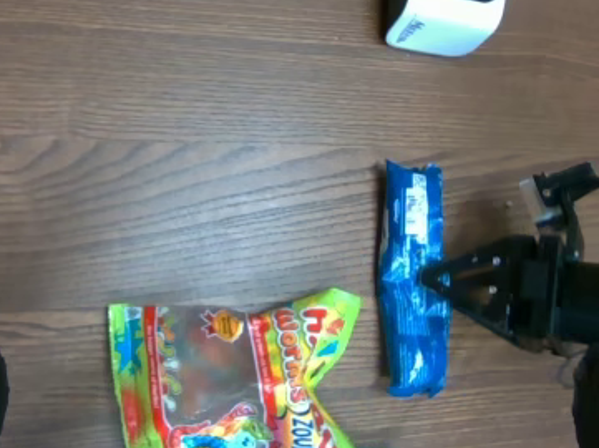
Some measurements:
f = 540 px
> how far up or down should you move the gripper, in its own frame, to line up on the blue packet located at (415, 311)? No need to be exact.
Down by 20cm
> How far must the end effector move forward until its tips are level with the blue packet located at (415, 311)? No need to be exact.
26cm
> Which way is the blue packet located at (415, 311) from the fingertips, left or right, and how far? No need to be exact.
Right by 10cm
